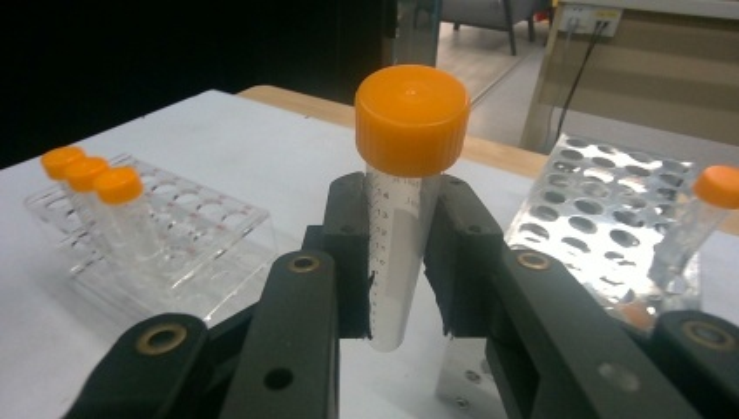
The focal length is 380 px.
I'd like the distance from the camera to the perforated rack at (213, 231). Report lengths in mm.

About 240 millimeters from the camera.

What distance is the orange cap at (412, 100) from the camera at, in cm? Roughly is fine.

Depth: 6 centimeters.

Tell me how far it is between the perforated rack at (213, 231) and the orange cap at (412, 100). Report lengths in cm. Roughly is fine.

I get 21 centimeters.

